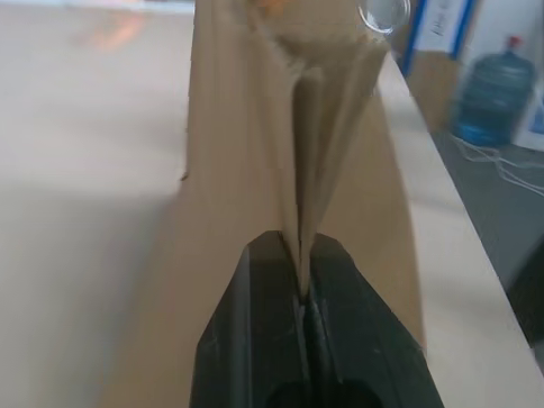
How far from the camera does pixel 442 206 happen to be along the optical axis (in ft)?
0.951

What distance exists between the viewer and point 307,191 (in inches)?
2.86

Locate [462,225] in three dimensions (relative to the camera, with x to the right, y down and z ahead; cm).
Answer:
(11.6, 1.3, 27.4)

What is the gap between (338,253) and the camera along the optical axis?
0.245 ft

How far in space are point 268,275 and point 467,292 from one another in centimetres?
19.0

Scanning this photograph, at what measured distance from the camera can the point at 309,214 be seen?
7.3 centimetres

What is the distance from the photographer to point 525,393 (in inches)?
7.20

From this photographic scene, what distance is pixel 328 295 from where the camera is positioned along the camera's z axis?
2.65 inches

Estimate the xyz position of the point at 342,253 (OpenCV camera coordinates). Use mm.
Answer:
(12, 8, 75)

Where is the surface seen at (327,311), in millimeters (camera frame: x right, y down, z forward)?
(8, 16, 65)

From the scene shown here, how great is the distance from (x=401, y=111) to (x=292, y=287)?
0.386 metres

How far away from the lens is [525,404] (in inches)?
7.05

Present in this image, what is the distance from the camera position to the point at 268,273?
70 mm

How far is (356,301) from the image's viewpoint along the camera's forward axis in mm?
67
